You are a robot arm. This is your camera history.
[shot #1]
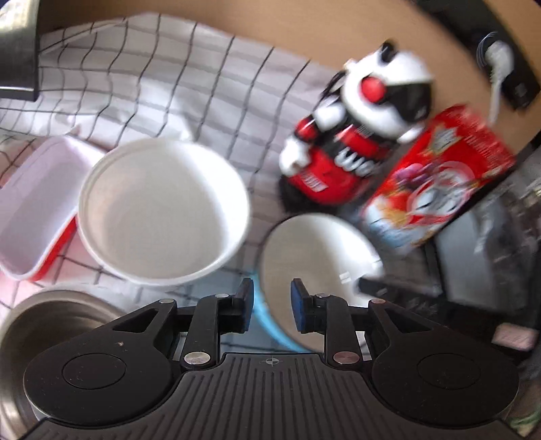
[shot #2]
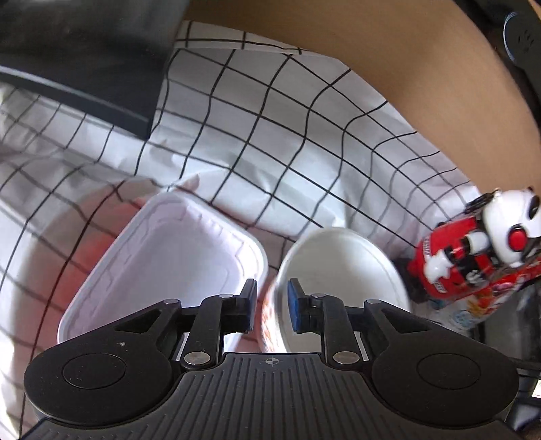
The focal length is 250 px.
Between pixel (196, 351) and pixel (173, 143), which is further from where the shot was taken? Pixel (173, 143)
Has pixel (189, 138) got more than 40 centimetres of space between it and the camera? No
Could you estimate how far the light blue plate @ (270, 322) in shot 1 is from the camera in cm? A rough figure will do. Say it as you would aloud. Nineteen centimetres
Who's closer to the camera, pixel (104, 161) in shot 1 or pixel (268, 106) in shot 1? Pixel (104, 161) in shot 1
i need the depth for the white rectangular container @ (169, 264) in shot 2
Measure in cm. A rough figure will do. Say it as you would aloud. Twenty-one centimetres
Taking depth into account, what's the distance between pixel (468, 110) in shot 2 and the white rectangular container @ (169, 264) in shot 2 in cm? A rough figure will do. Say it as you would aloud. Thirty-five centimetres
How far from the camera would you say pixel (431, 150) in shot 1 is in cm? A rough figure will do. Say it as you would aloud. Twenty-two centimetres
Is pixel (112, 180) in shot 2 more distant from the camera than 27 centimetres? No
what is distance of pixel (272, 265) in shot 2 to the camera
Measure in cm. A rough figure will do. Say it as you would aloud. Twenty-six centimetres
